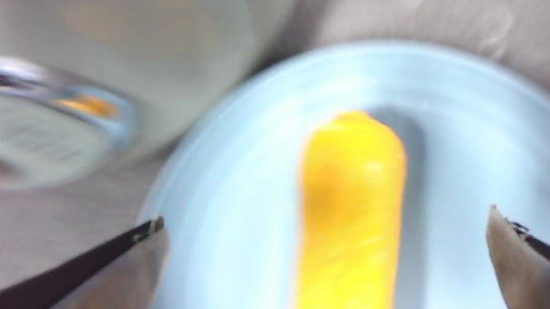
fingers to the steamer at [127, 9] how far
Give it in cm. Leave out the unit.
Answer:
9.2
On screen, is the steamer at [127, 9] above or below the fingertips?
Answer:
above
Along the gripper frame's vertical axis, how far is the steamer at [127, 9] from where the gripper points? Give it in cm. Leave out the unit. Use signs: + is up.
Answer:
5.8
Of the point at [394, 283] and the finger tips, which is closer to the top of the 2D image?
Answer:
the finger tips
